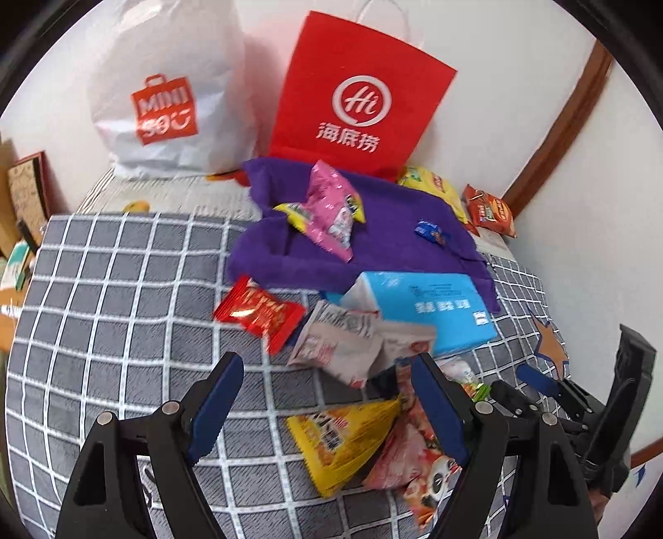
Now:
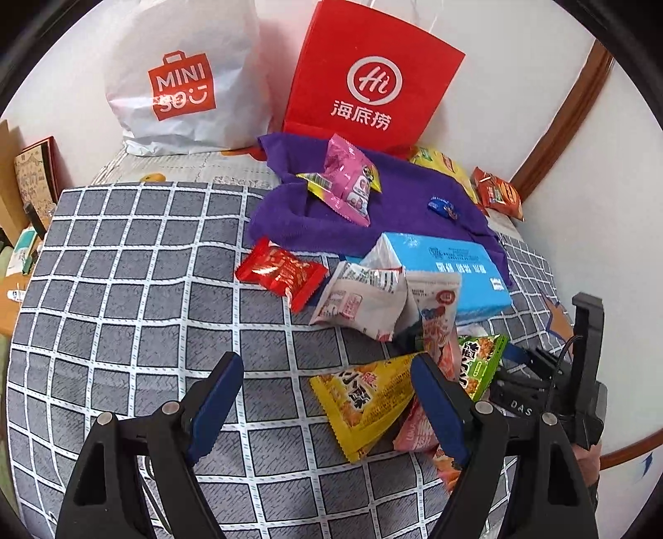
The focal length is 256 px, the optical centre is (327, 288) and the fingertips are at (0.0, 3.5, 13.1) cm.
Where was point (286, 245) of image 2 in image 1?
[265, 283]
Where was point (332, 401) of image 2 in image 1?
[307, 441]
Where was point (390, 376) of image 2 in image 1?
[362, 422]
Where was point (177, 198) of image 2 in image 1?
[160, 231]
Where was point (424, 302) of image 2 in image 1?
[398, 351]
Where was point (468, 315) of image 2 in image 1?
[449, 352]
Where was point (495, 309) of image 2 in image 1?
[479, 343]
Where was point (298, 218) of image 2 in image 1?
[277, 257]
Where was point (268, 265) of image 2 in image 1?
[246, 307]
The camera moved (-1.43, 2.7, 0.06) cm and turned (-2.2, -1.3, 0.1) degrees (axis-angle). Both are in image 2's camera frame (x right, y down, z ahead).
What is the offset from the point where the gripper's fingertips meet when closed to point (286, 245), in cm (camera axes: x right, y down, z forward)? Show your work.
Same point in image 1: (265, 283)
Lens distortion: small
Without the rotation = (265, 283) rotated by (2.2, 1.3, -0.1) degrees = (271, 273)
Parallax in y = 273 - 245 = 28 px
Pixels from centre = 273 - 288 = -15 px
Depth = (focal length · move down - pixels from centre · move ahead) / parallax = (256 · 2.7 - (-15) · 0.06) / 28 = (691.2 - (-0.9)) / 28 = 692.1 / 28 = 24.7 cm
Right of the camera ≈ -4.1 cm
Down from the camera ≈ -4.2 cm
From the fingertips = (right, down, depth) - fingertips = (-4.1, -4.2, 24.7) - (0.0, 3.5, 13.1) = (-4.1, -7.7, 11.6) cm
Would closing now pinch that exact spot? no
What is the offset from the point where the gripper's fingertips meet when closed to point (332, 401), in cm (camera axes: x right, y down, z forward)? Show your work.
Same point in image 1: (307, 441)
Lens distortion: too large to triangulate
Depth by eye ≈ 16.5 cm
Right of the camera ≈ 0.3 cm
Down from the camera ≈ 7.9 cm
From the fingertips = (right, down, depth) - fingertips = (0.3, 7.9, 16.5) - (0.0, 3.5, 13.1) = (0.3, 4.4, 3.4) cm
Would closing now pinch that exact spot? no
